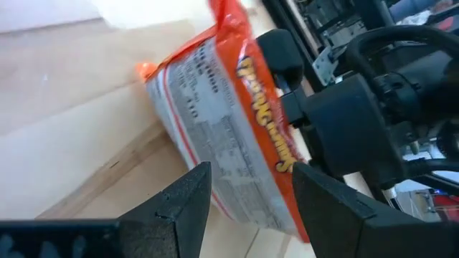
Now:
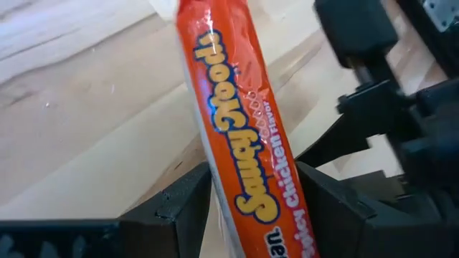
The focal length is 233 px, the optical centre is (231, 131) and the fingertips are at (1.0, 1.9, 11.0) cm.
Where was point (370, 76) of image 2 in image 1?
[289, 88]
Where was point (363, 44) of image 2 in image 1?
[282, 66]
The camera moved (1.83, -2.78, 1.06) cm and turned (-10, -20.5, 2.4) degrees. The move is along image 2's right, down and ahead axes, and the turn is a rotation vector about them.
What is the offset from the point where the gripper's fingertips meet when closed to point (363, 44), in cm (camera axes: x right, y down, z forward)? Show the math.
Same point in image 1: (282, 66)
Lens distortion: small
Without the rotation = (282, 66) rotated by (10, 20.5, -2.4) degrees = (385, -1)
Disparity in y = -1 − 44 = -45 px
Pixels from centre = -1 − 131 = -132 px
Depth = (focal length × move down − pixels from centre × move ahead) / disparity = (233 × (-2.78) − (-132) × 1.06) / (-45) = (-647.74 − (-139.92)) / (-45) = -507.82 / (-45) = 11.3 cm
Right of the camera = (x − centre x) × depth / focal length = (363 − 231) × 11.3 / 233 = 6.4 cm
Down from the camera = (y − centre y) × depth / focal length = (44 − 131) × 11.3 / 233 = -4.2 cm
Offset = (right, down, depth) − fingertips = (6.4, -4.2, 11.3) − (1.0, 1.9, 11.0) = (5.4, -6.1, 0.3) cm
Is that point where the fingertips would close? no
